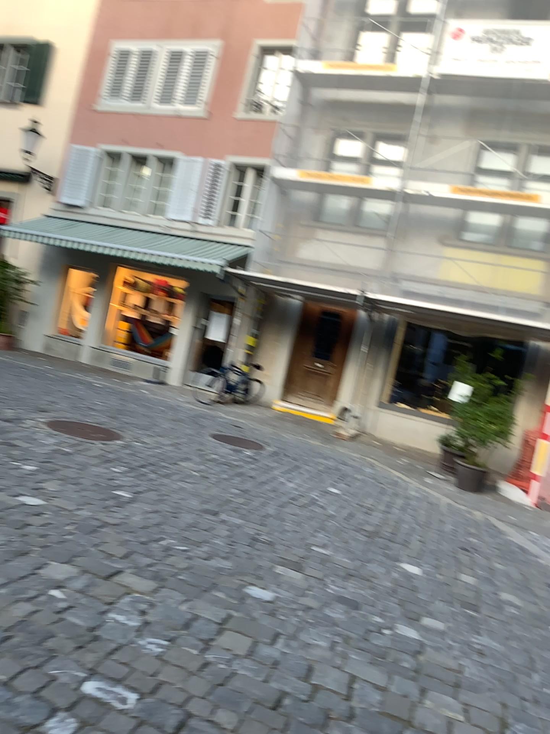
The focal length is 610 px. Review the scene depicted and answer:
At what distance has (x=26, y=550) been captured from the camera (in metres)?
2.97

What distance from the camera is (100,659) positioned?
2.23 metres

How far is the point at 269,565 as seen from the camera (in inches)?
144

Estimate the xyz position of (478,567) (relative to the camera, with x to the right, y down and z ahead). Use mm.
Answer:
(1600, 1632, 4758)

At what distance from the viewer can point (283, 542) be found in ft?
13.7

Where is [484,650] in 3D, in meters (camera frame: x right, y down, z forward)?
(1.10, 1.53, 3.18)

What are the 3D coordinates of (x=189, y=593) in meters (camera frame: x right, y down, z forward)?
(-0.41, 1.14, 2.96)

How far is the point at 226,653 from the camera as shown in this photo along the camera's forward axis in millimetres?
2484

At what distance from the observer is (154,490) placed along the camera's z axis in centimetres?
464

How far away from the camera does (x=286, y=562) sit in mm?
3789

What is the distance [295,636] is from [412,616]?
920 mm

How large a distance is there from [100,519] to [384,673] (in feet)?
6.16

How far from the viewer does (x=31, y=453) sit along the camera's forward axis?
4.78 meters

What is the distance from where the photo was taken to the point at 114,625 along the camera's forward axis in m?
2.49
